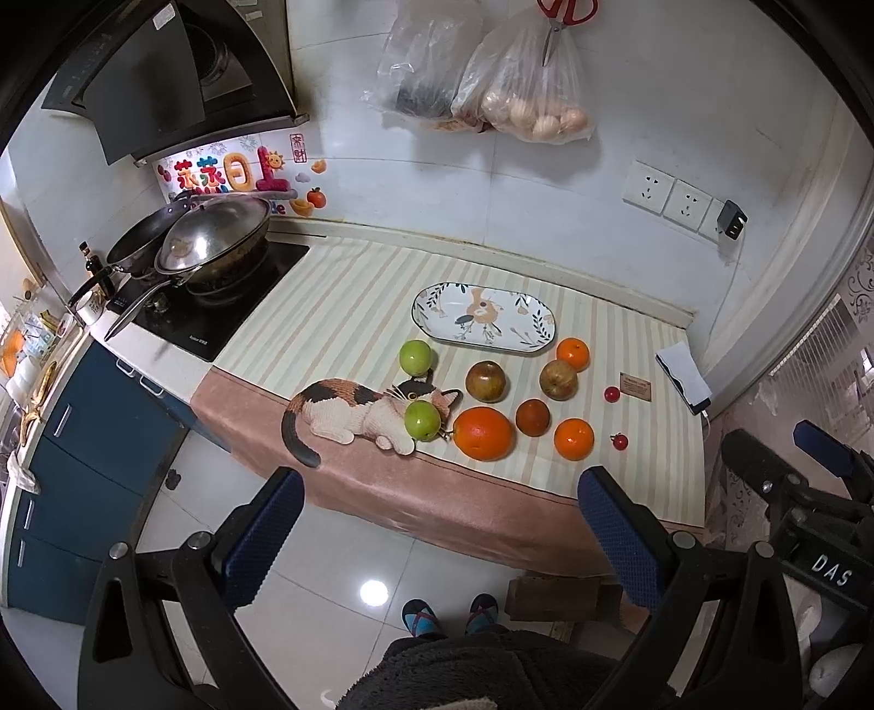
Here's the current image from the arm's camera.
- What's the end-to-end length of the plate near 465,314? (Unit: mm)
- 283 millimetres
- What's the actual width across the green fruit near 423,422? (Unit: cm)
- 5.4 centimetres
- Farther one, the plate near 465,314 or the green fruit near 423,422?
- the plate
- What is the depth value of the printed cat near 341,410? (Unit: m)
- 0.537 metres
